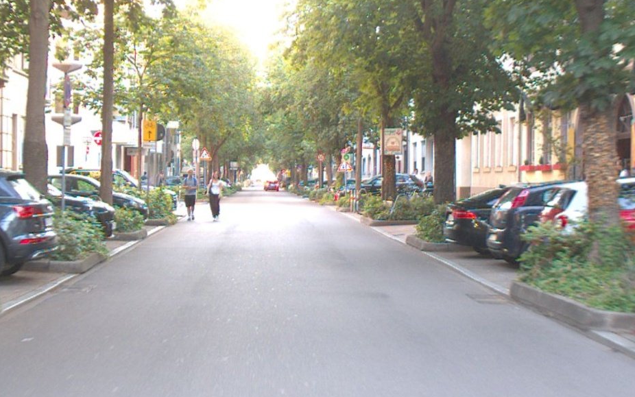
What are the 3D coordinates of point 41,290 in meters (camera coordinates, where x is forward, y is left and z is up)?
(16.19, 4.05, -1.28)

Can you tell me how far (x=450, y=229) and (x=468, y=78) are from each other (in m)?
4.11

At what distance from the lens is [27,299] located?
1489cm

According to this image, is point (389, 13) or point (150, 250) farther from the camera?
point (389, 13)

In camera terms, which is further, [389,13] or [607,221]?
[389,13]

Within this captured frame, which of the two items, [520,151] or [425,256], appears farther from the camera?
[520,151]

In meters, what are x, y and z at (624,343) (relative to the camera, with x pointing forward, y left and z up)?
(11.05, -3.03, -1.36)

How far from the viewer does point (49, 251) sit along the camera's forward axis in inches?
644

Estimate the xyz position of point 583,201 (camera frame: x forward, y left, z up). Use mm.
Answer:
(14876, -3534, -35)

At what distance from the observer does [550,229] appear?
15.3 meters

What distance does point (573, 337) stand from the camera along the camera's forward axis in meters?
12.0

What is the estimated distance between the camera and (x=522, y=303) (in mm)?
14749

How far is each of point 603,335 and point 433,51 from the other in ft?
44.7

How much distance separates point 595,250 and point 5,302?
7797 millimetres

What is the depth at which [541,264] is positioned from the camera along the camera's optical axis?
51.2 feet

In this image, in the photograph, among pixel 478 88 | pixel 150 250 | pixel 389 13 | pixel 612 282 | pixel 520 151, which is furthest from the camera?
pixel 520 151

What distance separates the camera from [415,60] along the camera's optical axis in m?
25.3

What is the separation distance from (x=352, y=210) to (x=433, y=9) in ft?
78.8

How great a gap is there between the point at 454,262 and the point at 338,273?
3.12m

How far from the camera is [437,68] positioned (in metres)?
25.1

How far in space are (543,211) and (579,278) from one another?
10.5 feet

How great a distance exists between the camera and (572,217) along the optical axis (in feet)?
51.2

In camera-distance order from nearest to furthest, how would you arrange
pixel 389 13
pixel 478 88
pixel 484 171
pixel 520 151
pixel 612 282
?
pixel 612 282 < pixel 478 88 < pixel 389 13 < pixel 520 151 < pixel 484 171
